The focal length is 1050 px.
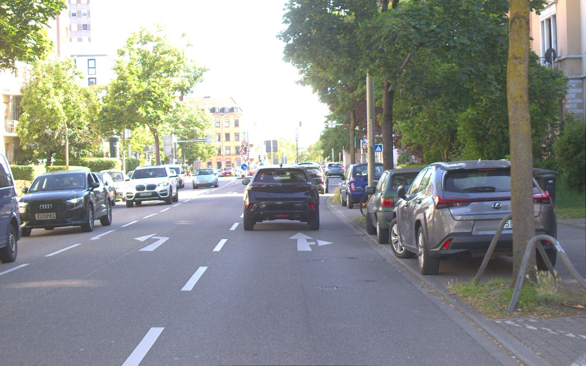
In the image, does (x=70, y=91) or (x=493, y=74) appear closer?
(x=493, y=74)

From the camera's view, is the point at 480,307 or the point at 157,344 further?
the point at 480,307

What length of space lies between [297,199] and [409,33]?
4883 mm

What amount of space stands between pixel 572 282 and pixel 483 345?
4.27 metres

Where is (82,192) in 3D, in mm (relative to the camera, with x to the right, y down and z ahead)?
(-5186, 330, 26051)

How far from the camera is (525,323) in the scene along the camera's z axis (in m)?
9.89

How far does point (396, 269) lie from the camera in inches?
606

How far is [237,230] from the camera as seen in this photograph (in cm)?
2446

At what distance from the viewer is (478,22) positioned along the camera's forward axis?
22.2 meters

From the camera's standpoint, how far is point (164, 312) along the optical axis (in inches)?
428

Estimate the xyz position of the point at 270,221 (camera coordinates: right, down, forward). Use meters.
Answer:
(-0.46, 0.96, 23.94)

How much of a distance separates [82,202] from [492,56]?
10449 mm

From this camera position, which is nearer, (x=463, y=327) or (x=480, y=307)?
(x=463, y=327)

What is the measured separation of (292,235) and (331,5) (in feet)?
18.2

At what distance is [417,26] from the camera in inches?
837

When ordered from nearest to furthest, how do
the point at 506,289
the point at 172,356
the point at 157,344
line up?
1. the point at 172,356
2. the point at 157,344
3. the point at 506,289

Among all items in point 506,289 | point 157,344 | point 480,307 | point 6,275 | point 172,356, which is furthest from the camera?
point 6,275

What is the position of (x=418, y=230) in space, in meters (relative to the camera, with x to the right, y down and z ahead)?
(1.85, 0.74, 15.18)

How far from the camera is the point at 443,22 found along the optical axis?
21444mm

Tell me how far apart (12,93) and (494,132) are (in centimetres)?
5252

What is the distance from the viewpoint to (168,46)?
68180 mm

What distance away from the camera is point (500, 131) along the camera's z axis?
24967 mm

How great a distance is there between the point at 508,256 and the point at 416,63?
1273cm
